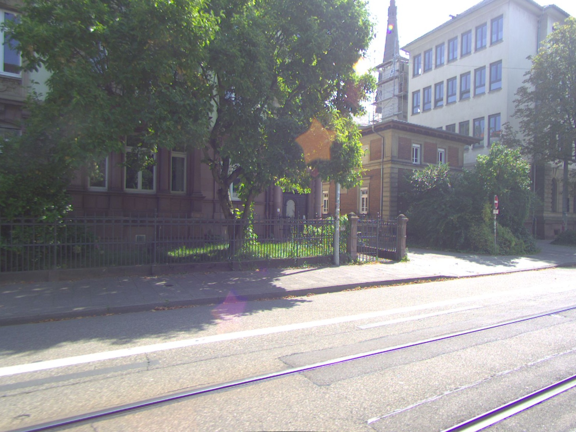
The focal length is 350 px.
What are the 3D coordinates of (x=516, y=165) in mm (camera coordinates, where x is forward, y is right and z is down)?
(16624, 10695, -2299)

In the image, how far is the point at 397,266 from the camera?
11513mm

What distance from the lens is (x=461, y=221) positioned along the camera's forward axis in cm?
1861

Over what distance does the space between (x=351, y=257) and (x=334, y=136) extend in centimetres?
509

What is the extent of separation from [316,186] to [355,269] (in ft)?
27.5

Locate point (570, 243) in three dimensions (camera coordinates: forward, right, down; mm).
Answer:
(23543, 18756, 1789)

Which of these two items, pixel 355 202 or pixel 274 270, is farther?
pixel 355 202

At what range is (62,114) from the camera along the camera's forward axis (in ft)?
22.4

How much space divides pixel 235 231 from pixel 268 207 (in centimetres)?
501

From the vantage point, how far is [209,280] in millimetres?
8590

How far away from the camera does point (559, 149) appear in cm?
2534

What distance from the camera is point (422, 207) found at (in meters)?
20.4

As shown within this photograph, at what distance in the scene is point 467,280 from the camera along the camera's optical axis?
9.89 meters

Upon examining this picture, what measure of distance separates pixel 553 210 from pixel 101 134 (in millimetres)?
37691

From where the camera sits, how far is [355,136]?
30.6 feet

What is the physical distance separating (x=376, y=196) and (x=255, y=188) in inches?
542

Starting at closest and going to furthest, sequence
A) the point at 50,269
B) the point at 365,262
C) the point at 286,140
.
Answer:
the point at 50,269 → the point at 286,140 → the point at 365,262

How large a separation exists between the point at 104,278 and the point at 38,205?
208 centimetres

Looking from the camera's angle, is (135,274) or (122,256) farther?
(122,256)

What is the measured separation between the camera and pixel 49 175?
8115mm

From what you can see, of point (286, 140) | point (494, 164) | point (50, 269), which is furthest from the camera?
point (494, 164)

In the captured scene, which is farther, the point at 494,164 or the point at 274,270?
the point at 494,164

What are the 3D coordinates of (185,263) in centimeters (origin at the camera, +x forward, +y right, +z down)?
(948, -275, 122)
